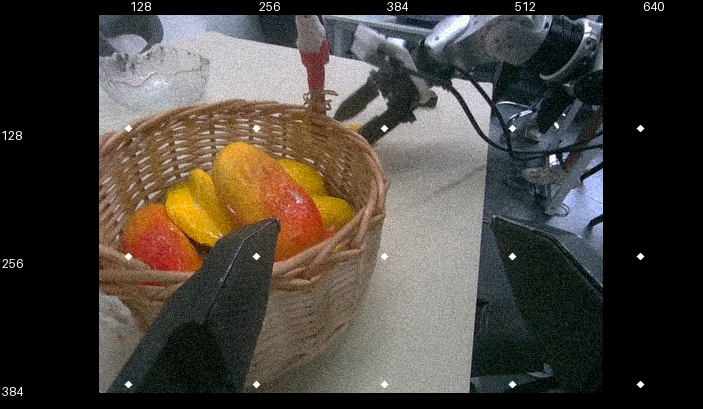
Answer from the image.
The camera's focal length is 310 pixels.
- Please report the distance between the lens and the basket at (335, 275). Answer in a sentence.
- The estimated depth of the basket at (335, 275) from the camera is 15.8 centimeters.
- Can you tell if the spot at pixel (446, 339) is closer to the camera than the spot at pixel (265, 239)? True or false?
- False.
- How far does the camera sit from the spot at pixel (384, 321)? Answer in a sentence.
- The spot at pixel (384, 321) lies at roughly 24.1 centimeters from the camera.
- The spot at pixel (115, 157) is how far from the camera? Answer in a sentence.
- The depth at the spot at pixel (115, 157) is 20.1 centimeters.
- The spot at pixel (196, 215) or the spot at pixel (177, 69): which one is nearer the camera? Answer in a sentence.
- Between the spot at pixel (196, 215) and the spot at pixel (177, 69), the one more in the foreground is the spot at pixel (196, 215).
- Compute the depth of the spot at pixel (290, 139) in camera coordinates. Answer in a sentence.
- The z-distance from the camera to the spot at pixel (290, 139) is 29.0 centimeters.
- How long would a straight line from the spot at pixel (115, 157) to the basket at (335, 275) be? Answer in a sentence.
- A string stretched from the spot at pixel (115, 157) to the basket at (335, 275) would measure 16.7 centimeters.
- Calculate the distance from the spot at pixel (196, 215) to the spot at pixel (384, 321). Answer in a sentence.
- In the real scene, the spot at pixel (196, 215) and the spot at pixel (384, 321) are separated by 16.1 centimeters, point to point.
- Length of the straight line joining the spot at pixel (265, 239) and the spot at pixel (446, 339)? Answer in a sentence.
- The spot at pixel (446, 339) lies at a distance from the spot at pixel (265, 239) of about 20.0 centimeters.
